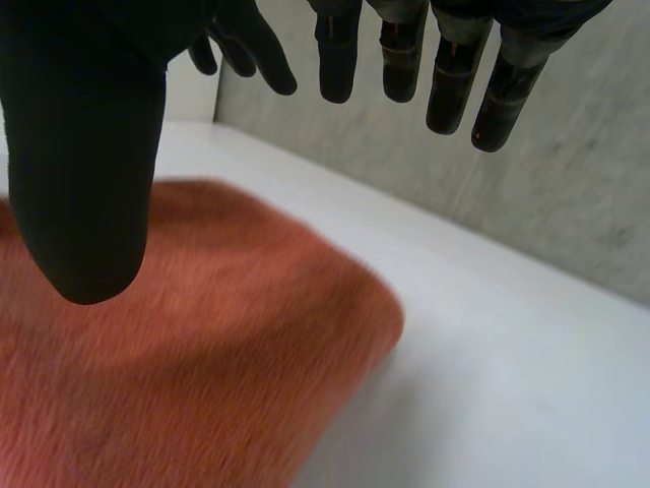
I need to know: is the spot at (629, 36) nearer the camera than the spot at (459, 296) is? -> No
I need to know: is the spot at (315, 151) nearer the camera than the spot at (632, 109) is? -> No
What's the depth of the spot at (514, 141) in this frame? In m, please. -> 0.561
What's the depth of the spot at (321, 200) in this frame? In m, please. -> 0.575
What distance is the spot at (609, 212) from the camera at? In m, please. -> 0.510
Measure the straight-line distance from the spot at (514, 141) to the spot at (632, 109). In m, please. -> 0.134
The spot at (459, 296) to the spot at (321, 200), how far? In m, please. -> 0.254
